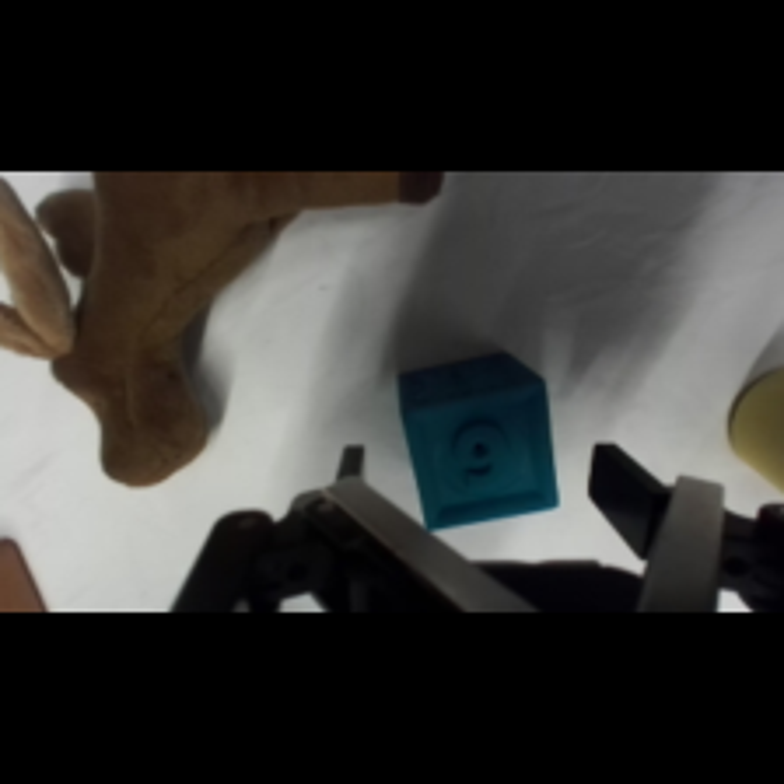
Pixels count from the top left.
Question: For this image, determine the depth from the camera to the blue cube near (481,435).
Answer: 16.8 centimetres

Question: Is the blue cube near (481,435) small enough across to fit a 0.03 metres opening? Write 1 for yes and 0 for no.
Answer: 0

